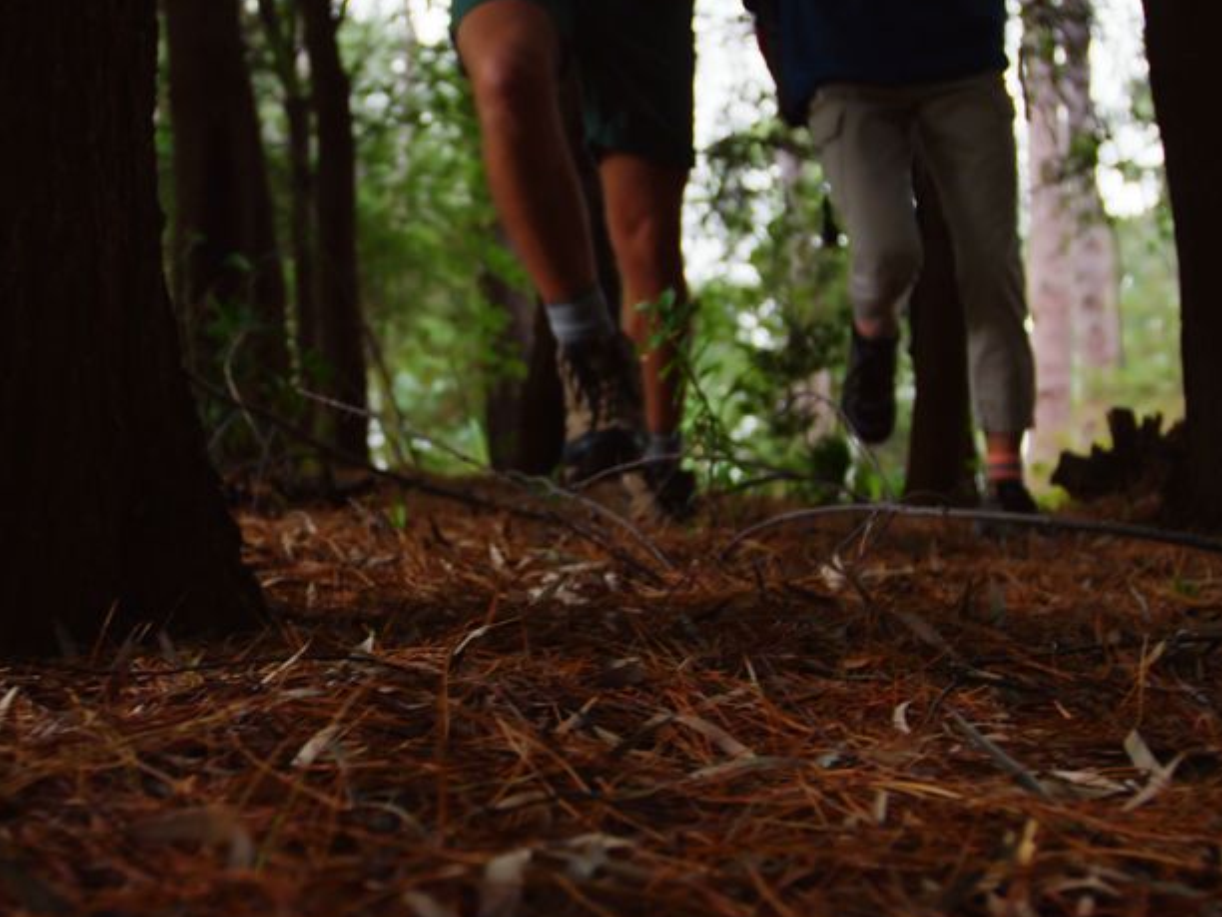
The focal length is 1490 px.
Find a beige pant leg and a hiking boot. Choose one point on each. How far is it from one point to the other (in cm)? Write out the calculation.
Beige pant leg: pixel (983, 238), depth ≈ 259.9 cm
Hiking boot: pixel (598, 406), depth ≈ 254.1 cm
Gap across the image ≈ 74.1 cm
Depth gap = 259.9 − 254.1 = 5.8 cm
Distance = √(gap across the image² + depth gap²) = √(74.1² + 5.8²) = 74.3 cm
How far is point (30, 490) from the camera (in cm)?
141.6
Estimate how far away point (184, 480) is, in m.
1.522
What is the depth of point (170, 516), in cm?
150.6
